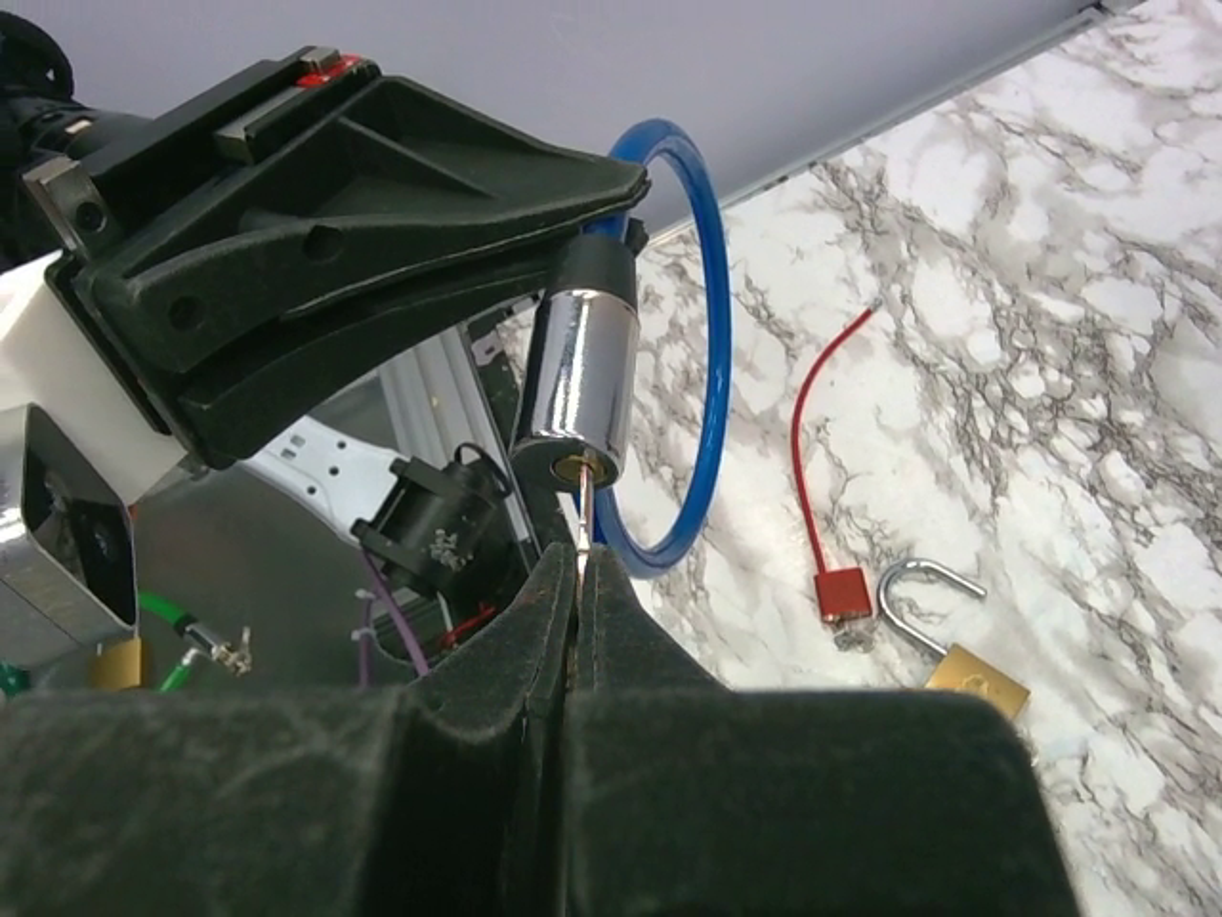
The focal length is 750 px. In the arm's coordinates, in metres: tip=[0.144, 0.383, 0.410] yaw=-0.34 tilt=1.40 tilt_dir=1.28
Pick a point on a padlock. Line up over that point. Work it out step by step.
Padlock: at (965, 673)
Where the gripper would land: (776, 786)
Offset right in the picture ≈ 0.124 m
Offset up in the picture ≈ 0.059 m
Picture right, in the arm's axes = (cos(yaw), sin(yaw)) = (cos(-0.34), sin(-0.34)) = (0.943, -0.333)
Picture up, in the arm's axes = (-sin(yaw), cos(yaw)) = (0.333, 0.943)
Move = offset right · picture right + offset up · picture up = 0.124 · (0.943, -0.333) + 0.059 · (0.333, 0.943) = (0.137, 0.014) m
New position = tip + move = (0.144, 0.383) + (0.137, 0.014) = (0.281, 0.397) m
Distance to move = √(0.137² + 0.014²) = 0.138 m
Lined up before the move (within 0.02 m)? 0.138 ≥ 0.02, so no
